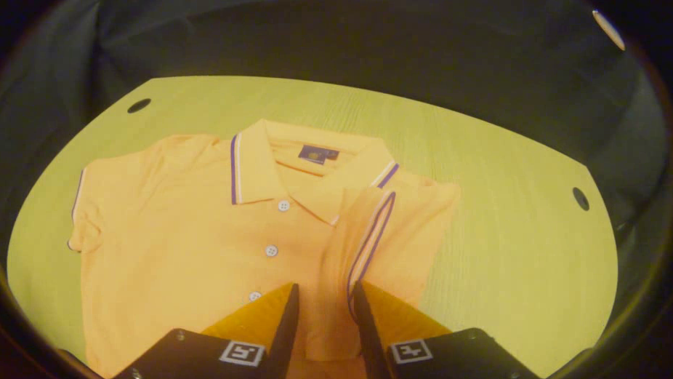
shallower of the point at 410,129 and the point at 251,220 = The point at 251,220.
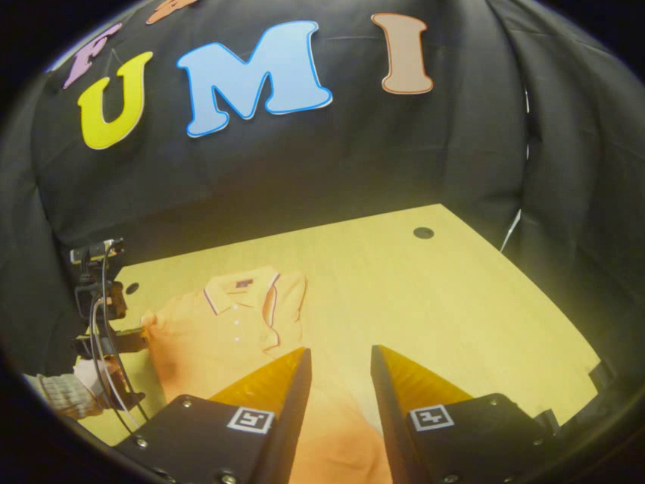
shallower of the point at 444,241 and the point at 291,301 = The point at 291,301.
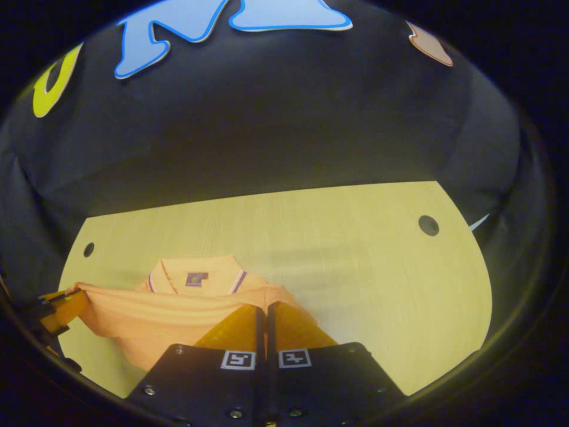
shallower of the point at 397,284 and the point at 185,193 = The point at 397,284.
